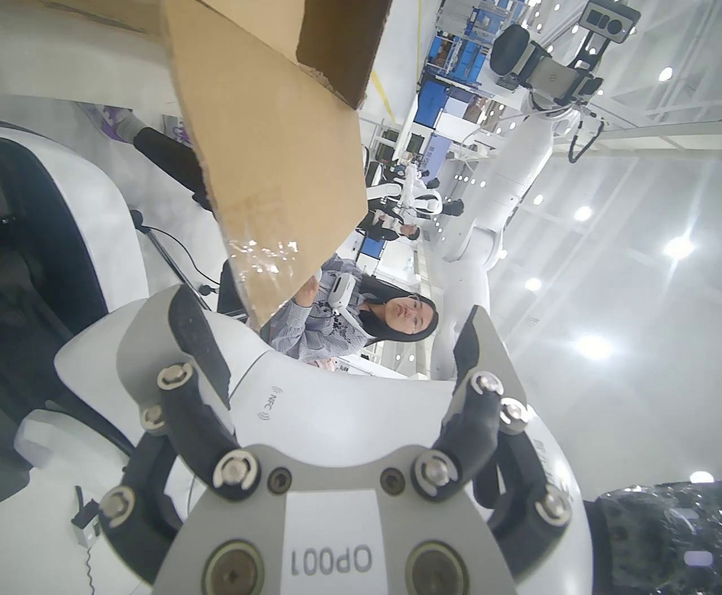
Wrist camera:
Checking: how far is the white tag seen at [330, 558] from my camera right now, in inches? 1.9 in
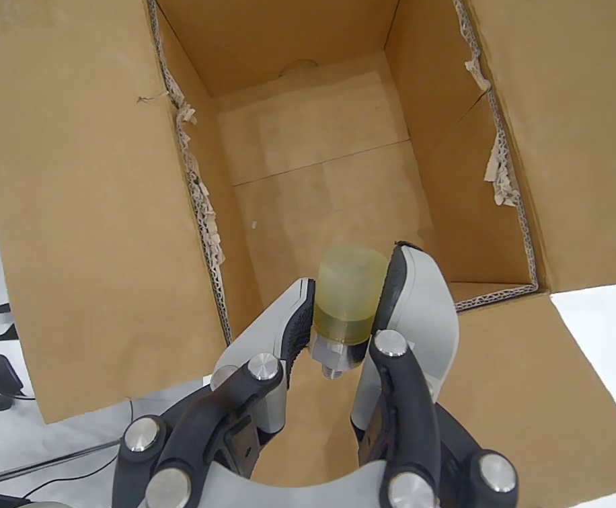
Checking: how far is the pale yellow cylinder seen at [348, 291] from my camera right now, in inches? 4.2 in
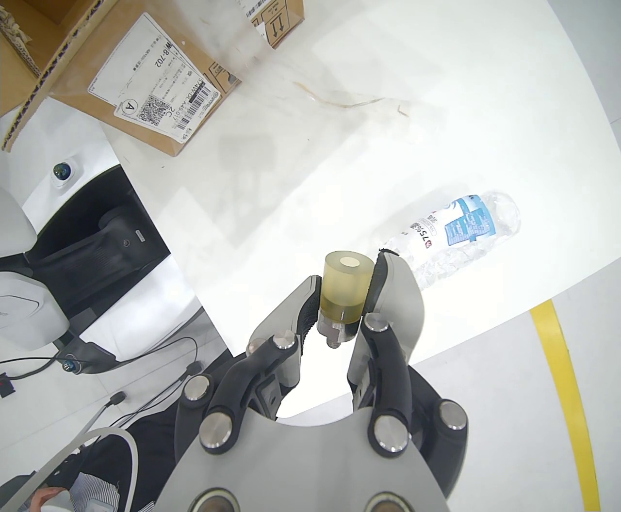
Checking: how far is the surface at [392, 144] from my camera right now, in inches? 11.3 in
